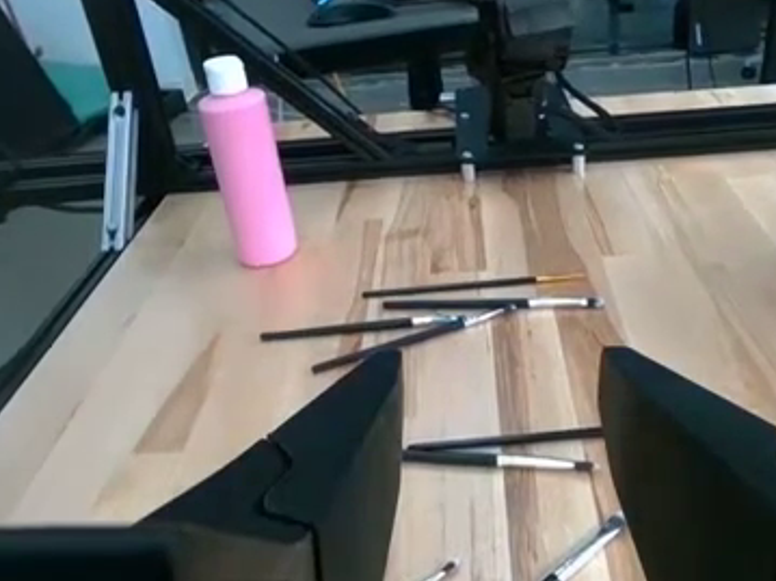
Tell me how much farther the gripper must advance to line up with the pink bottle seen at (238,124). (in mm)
approx. 410 mm

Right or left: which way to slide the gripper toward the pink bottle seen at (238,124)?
left

